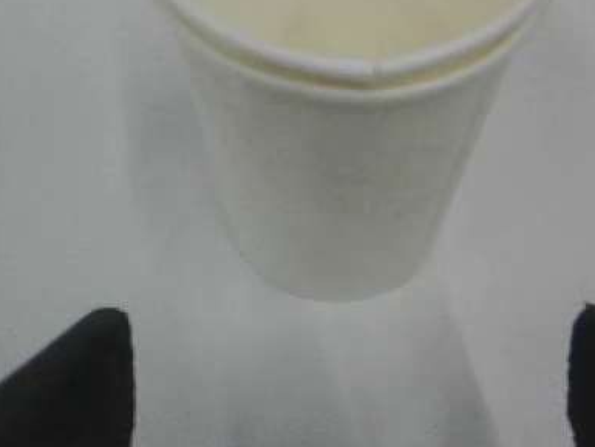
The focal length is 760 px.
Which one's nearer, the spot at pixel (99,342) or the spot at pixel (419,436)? Should be the spot at pixel (99,342).
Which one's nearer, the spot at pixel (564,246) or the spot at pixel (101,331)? Should be the spot at pixel (101,331).
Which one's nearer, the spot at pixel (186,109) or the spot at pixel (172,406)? Should be the spot at pixel (172,406).
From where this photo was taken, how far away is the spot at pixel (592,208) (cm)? It's roughly 19.0 centimetres from the lens.
